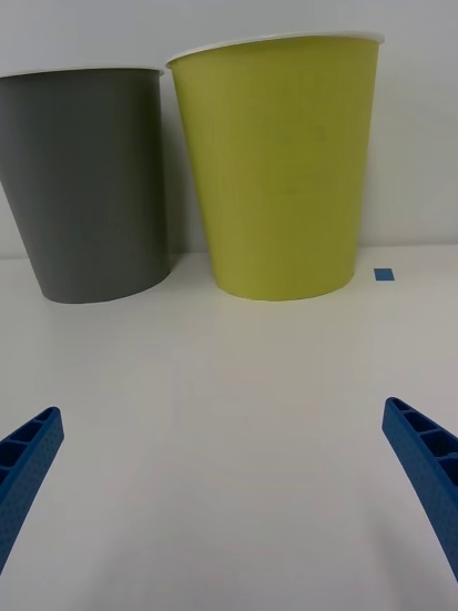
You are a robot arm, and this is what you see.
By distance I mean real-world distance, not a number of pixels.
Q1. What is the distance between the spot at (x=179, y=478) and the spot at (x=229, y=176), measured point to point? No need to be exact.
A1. 264 mm

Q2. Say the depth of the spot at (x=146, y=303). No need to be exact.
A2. 464 mm

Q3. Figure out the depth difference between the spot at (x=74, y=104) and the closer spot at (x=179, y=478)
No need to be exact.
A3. 146 mm

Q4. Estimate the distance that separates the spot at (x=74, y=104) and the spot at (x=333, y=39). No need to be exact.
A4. 227 mm

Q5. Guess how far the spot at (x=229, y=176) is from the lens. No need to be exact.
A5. 393 mm

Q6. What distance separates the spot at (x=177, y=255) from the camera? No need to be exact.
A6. 612 mm

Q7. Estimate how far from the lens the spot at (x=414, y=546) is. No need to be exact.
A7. 190 mm

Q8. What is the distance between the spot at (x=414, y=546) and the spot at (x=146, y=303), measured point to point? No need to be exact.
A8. 338 mm

